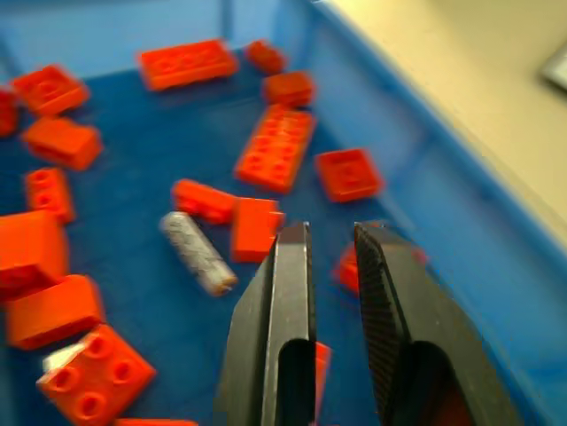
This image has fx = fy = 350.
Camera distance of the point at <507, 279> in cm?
15.7cm or so.
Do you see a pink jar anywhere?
No.
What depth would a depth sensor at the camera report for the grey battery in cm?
Approximately 17.1cm.
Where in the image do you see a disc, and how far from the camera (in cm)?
I can't answer that: there isn't a disc in the photo.
